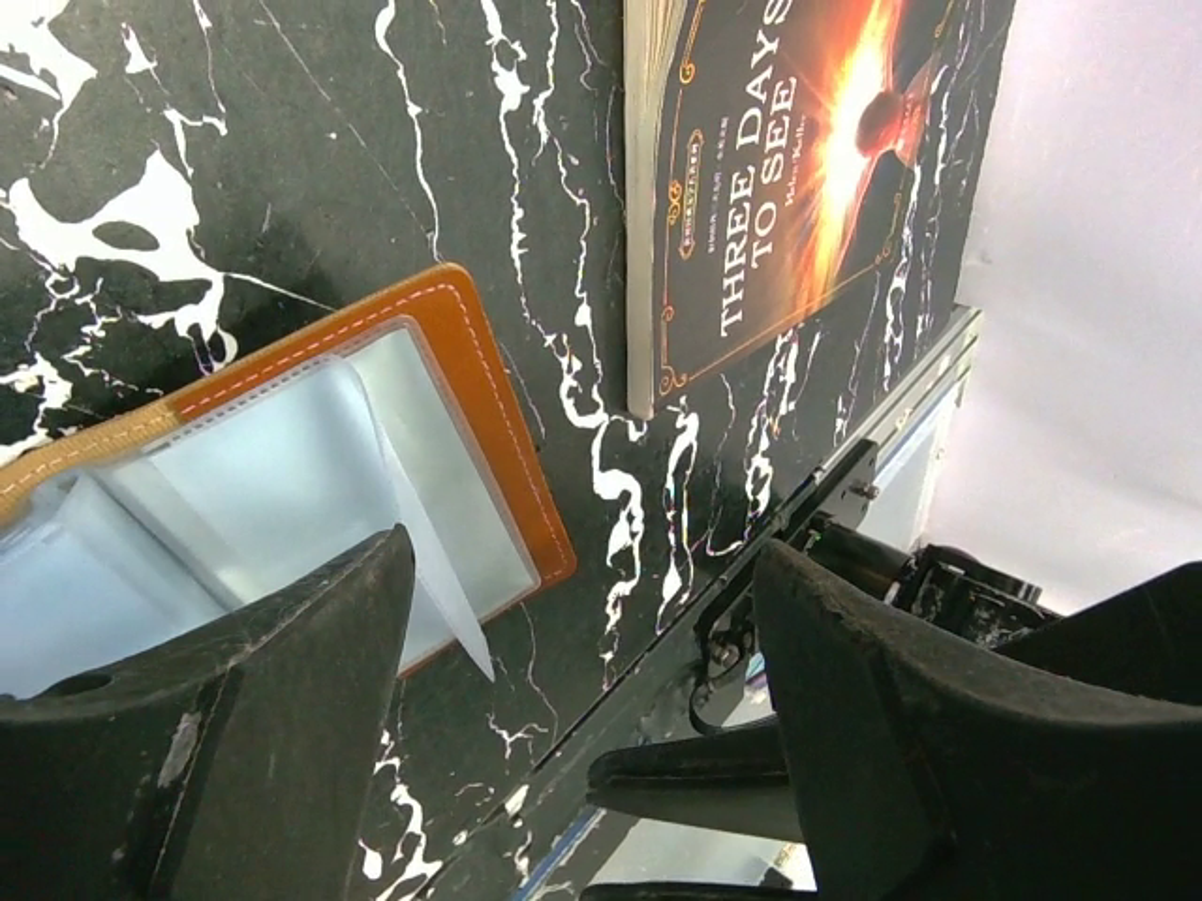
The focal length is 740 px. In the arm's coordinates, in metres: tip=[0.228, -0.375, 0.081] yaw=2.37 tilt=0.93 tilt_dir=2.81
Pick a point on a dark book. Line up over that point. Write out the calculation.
Dark book: at (789, 169)
Where the gripper would land: (386, 450)
Error right in the picture ≈ 0.175 m
Error up in the picture ≈ 0.047 m
Picture right, in the arm's axes = (cos(yaw), sin(yaw)) = (cos(2.37), sin(2.37)) = (-0.717, 0.697)
Picture up, in the arm's axes = (-sin(yaw), cos(yaw)) = (-0.697, -0.717)
Move = error right × picture right + error up × picture up = 0.175 × (-0.717, 0.697) + 0.047 × (-0.697, -0.717) = (-0.158, 0.088) m
Target = tip + move = (0.228, -0.375) + (-0.158, 0.088) = (0.070, -0.287) m
Distance to move = √((-0.158)² + 0.088²) = 0.181 m
Lined up to begin with (within 0.02 m)? 0.181 ≥ 0.02, so no
